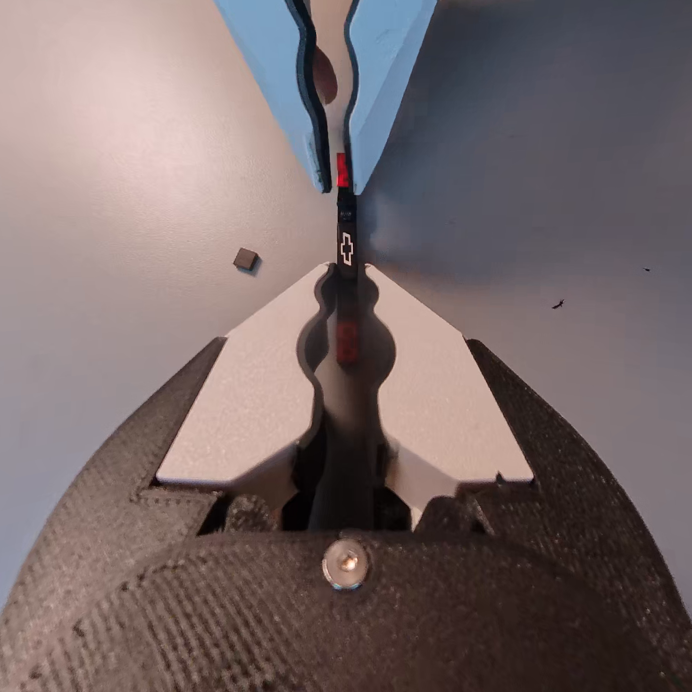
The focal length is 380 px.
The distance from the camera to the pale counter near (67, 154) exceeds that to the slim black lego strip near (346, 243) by 0.024 meters.
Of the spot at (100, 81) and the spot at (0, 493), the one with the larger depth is the spot at (100, 81).
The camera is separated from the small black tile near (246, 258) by 0.154 meters.
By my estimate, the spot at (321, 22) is 0.174 meters from the camera.
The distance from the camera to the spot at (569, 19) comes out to 0.165 meters.
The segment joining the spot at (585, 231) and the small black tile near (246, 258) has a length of 0.139 meters.
